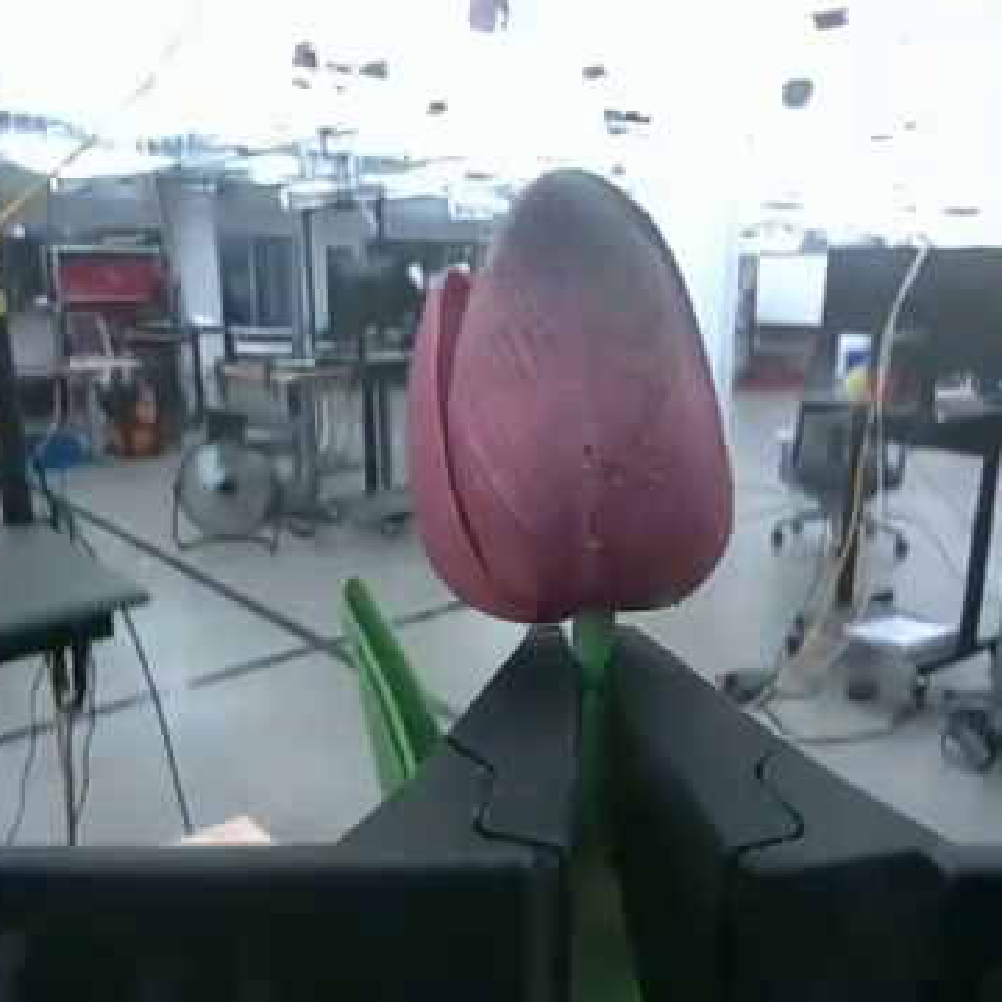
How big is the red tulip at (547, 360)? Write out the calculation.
Actual span ≈ 4.4 cm
Edge pixels: (518, 204), (595, 608)
Span in pixels = sqrt((595 - 518)^2 + (608 - 204)^2) = 411 px
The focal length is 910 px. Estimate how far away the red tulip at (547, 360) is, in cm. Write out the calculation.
Depth = focal length * actual span / span in pixels = 910 * 4.4 / 411 = 9.7 cm
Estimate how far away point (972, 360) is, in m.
2.850
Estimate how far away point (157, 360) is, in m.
5.265
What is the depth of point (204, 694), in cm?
296.3
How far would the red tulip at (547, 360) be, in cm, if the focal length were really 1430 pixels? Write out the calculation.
Depth = focal length * actual span / span in pixels = 1430 * 4.4 / 411 = 15.3 cm
